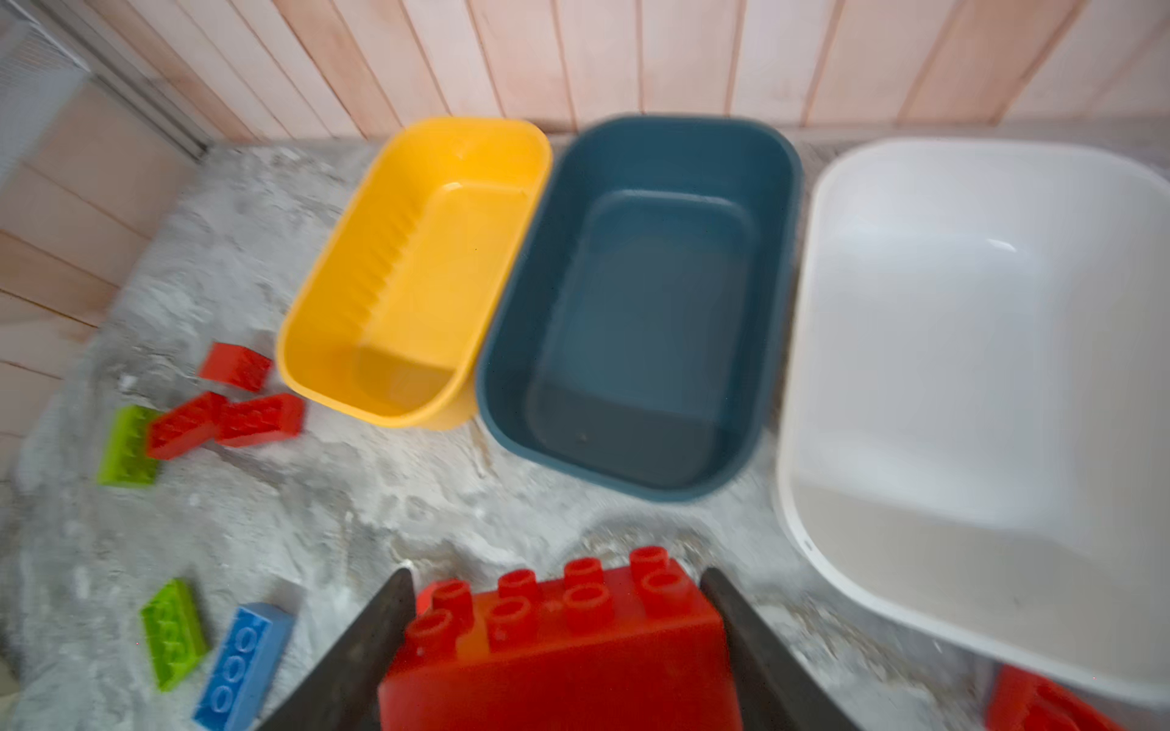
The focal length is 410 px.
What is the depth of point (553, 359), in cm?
31.1
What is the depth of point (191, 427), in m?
0.350
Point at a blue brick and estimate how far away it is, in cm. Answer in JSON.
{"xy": [250, 650], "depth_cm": 27.1}
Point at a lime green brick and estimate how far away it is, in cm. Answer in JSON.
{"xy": [177, 643], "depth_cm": 29.2}
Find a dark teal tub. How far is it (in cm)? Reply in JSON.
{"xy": [640, 333], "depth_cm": 30.4}
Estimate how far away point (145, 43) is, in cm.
47.9
